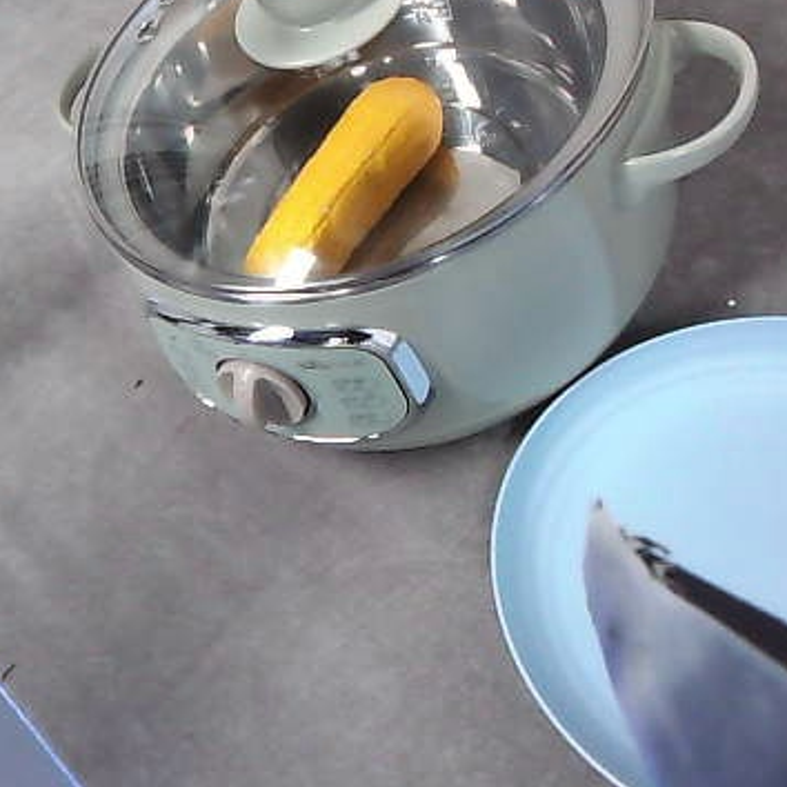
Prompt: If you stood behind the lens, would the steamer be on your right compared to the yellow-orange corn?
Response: Yes

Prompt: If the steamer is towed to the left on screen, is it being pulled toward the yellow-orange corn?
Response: Yes

